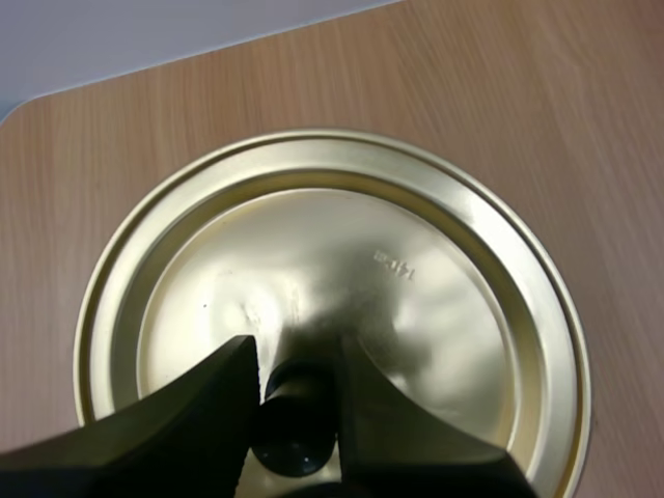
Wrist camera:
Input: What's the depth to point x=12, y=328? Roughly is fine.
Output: 285 millimetres
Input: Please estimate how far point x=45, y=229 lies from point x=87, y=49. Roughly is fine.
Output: 133 millimetres
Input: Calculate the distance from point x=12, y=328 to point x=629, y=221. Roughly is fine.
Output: 417 millimetres
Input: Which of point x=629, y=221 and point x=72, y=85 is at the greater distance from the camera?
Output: point x=72, y=85
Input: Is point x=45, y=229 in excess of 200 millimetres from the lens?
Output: yes
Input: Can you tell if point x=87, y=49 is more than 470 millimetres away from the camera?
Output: no
